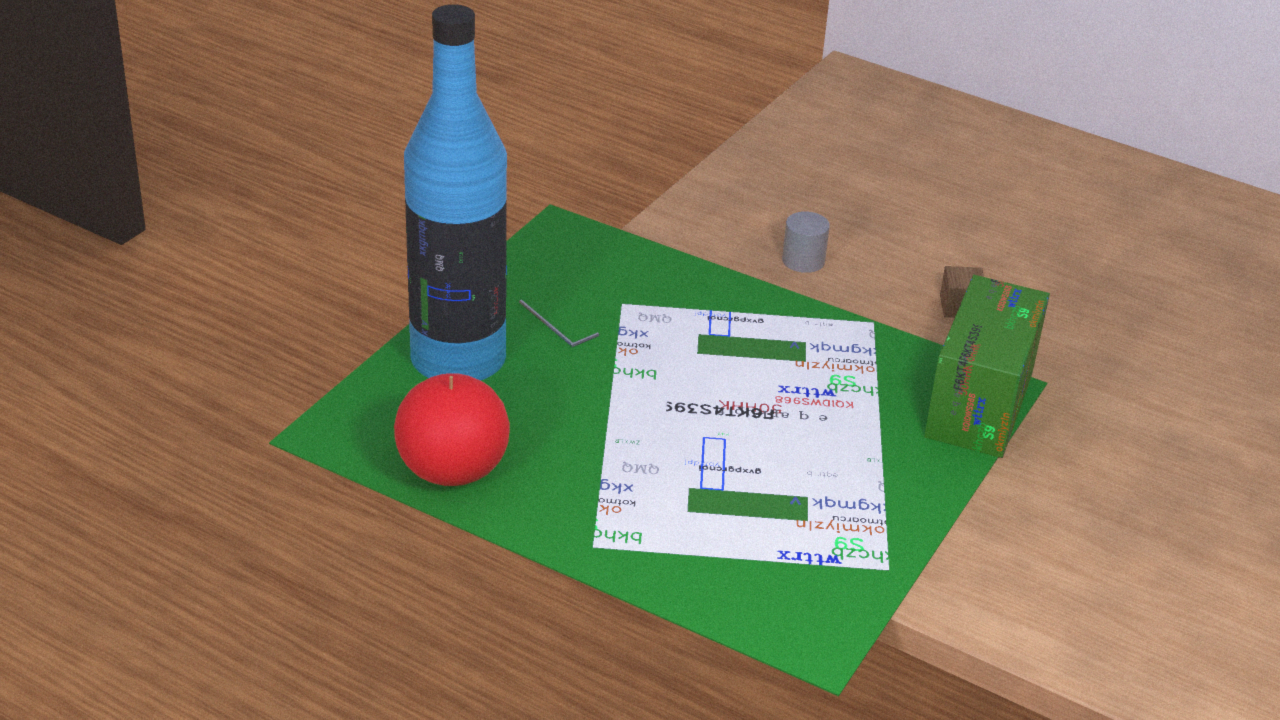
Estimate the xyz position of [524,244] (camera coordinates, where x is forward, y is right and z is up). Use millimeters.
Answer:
(1637, -100, 100)

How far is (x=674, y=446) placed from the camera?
143.0cm

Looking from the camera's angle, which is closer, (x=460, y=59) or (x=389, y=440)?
(x=460, y=59)

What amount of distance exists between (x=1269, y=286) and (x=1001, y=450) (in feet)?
1.21

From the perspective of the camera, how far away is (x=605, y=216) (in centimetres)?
287.0

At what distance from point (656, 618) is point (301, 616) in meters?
0.41

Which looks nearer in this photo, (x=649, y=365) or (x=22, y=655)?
(x=649, y=365)

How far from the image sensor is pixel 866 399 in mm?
1487

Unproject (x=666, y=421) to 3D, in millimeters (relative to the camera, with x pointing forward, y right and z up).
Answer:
(1454, 20, -47)

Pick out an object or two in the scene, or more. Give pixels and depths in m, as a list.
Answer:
- hex key [555, 330]: 1.536 m
- box [986, 365]: 1.396 m

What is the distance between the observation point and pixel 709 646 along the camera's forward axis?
216.6 cm

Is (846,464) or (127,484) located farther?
(127,484)

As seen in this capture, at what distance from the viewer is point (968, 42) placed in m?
1.86

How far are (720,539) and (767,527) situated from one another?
0.123 ft

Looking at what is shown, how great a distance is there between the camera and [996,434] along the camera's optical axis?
1.43 meters

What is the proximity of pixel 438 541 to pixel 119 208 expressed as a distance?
0.79 metres

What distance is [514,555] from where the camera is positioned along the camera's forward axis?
2270 mm

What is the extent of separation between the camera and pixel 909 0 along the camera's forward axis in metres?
1.87
